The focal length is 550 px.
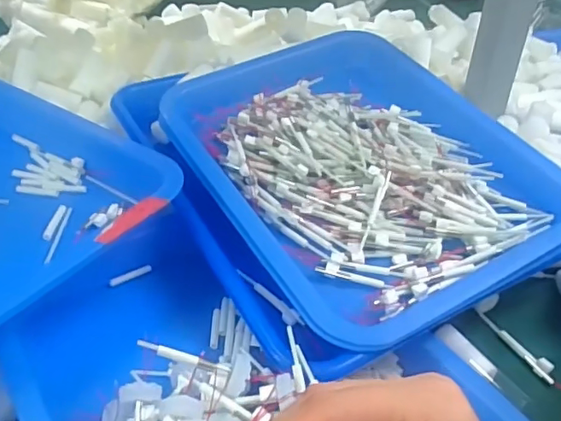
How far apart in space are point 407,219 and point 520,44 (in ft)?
0.663

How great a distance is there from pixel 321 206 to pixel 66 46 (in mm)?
312

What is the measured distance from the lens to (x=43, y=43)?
523 millimetres

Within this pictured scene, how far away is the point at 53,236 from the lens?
0.356 m

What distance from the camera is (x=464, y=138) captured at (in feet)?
1.463

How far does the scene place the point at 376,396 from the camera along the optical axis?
0.189m

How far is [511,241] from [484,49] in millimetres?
203

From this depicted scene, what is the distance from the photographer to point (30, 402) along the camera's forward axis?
10.96 inches

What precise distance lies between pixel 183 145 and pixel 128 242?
0.083 metres

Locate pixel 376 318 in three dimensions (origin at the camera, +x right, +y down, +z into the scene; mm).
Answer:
(57, 64, 325)

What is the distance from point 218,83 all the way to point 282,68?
0.203ft

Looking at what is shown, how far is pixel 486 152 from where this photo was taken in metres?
0.433

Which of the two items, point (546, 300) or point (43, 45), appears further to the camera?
point (43, 45)

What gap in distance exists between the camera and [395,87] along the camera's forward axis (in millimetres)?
480

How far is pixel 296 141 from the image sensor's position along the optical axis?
406mm

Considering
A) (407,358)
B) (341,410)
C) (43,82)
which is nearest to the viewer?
(341,410)

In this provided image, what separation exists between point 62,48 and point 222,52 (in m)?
0.156

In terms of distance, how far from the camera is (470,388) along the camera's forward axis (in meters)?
0.315

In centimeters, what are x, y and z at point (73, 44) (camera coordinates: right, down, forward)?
(-20.0, -16.0, 52.4)

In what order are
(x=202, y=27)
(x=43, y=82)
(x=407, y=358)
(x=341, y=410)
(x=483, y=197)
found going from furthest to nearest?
1. (x=202, y=27)
2. (x=43, y=82)
3. (x=483, y=197)
4. (x=407, y=358)
5. (x=341, y=410)

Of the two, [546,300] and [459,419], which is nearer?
[459,419]

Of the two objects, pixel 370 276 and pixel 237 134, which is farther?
pixel 237 134

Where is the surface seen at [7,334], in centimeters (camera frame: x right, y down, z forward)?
(-15.5, 7.0, 31.4)
